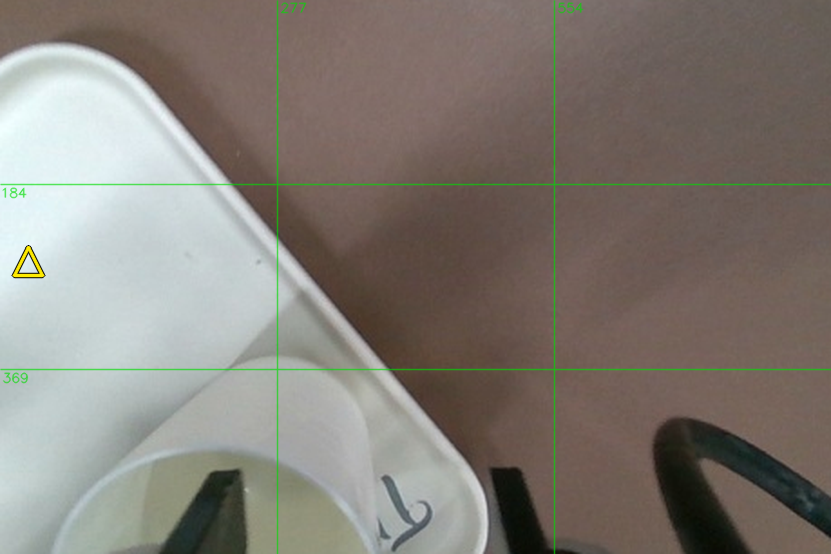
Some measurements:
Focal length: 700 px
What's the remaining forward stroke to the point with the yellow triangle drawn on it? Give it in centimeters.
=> about 6.8 cm
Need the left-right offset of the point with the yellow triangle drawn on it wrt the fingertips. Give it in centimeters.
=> 11.2 cm to the left
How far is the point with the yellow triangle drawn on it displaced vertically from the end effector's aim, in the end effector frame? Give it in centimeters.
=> 4.6 cm up
